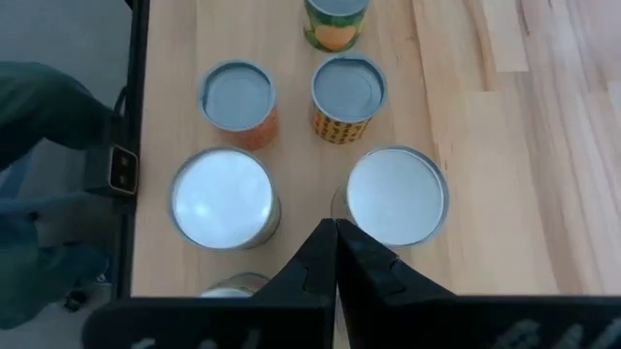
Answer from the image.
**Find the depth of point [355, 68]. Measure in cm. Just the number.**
27.3

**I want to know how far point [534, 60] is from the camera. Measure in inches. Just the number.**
15.5

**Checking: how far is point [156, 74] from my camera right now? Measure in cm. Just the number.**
37.1

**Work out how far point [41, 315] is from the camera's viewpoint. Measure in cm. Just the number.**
104.4

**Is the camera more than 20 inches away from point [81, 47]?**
yep

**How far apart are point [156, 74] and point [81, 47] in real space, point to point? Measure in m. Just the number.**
1.188

